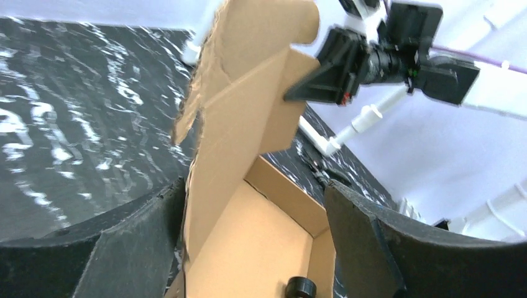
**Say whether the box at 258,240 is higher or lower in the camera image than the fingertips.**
lower

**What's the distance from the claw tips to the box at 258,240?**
~299 millimetres

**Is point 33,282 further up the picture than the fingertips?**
no

